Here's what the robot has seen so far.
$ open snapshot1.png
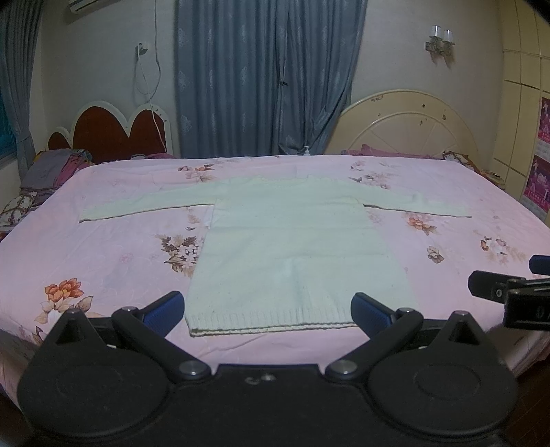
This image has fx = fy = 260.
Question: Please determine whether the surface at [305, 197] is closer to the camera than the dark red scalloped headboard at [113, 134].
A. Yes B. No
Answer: A.

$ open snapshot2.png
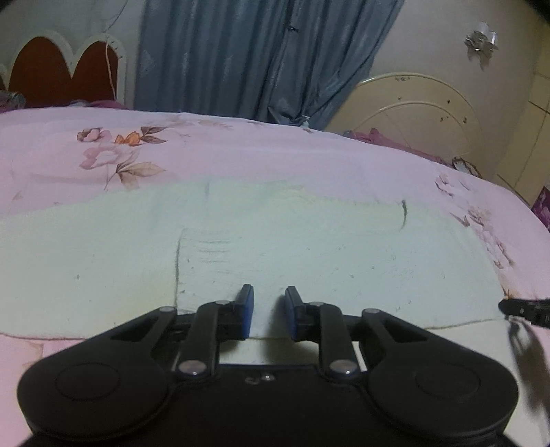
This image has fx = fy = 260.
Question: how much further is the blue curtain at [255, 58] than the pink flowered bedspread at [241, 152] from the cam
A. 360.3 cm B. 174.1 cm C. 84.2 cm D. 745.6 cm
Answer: C.

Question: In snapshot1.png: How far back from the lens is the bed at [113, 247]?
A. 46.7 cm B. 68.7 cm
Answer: A.

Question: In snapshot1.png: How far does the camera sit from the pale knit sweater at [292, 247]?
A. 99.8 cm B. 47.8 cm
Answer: B.

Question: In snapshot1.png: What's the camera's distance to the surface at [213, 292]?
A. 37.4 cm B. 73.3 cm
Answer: A.

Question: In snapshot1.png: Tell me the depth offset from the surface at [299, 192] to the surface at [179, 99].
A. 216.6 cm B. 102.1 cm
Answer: B.

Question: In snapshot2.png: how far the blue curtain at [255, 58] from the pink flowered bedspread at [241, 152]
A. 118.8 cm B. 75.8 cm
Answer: A.

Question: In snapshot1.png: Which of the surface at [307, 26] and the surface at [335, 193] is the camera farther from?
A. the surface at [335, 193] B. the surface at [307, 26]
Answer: B.

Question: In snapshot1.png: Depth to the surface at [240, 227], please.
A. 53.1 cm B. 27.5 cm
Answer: A.

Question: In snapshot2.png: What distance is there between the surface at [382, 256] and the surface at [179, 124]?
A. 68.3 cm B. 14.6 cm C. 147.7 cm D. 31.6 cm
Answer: D.

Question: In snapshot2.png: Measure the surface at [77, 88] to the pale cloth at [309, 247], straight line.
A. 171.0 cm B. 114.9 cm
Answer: A.

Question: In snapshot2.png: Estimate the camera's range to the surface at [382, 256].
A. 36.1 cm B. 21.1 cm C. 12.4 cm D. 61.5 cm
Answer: B.

